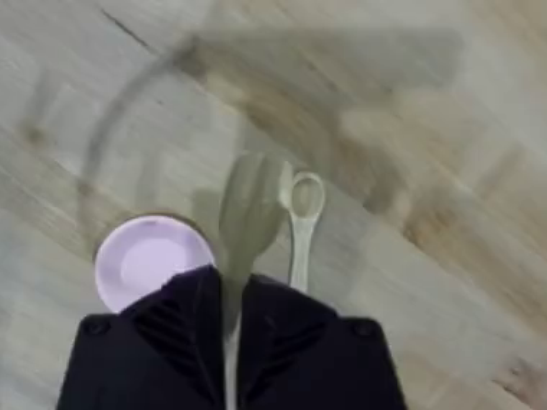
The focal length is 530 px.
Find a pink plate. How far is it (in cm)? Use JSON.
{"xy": [147, 259], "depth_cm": 34.8}
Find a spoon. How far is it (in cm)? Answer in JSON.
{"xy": [305, 229], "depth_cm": 35.0}
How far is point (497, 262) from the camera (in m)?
0.37
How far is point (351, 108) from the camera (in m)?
0.33
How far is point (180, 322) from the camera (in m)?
0.15
